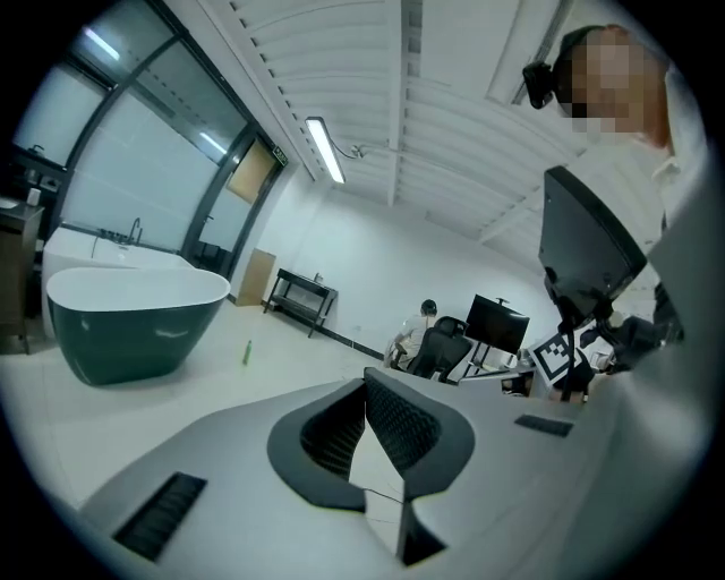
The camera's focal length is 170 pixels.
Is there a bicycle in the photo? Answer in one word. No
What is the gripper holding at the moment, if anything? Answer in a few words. Nothing, it is empty
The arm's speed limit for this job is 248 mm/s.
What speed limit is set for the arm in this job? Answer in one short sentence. The arm's speed limit is 248 mm/s.
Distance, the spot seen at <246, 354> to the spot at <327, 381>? about 87 cm
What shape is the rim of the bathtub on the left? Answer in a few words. A rounded oval
